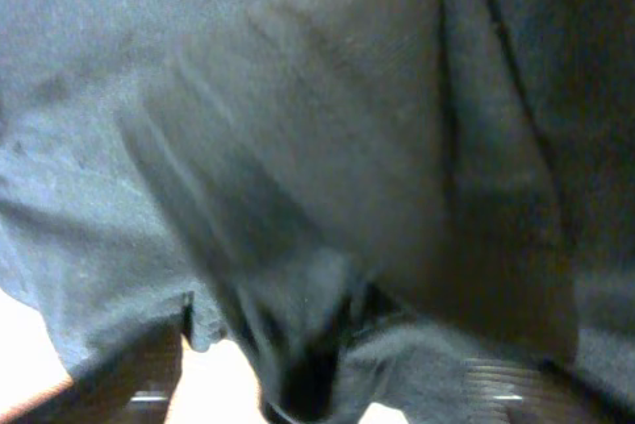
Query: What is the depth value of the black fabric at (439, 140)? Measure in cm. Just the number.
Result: 11.1
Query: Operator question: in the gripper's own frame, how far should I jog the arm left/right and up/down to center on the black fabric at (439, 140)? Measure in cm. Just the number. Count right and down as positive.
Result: 2.9, -3.6
